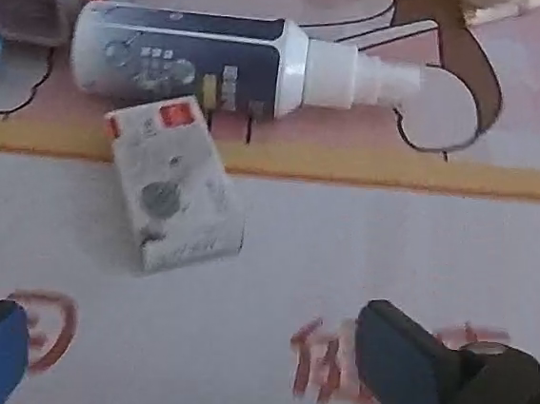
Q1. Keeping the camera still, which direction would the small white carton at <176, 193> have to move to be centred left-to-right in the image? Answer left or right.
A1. right

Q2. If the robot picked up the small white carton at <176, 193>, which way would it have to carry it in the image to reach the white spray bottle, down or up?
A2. up

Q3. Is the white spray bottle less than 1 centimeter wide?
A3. no

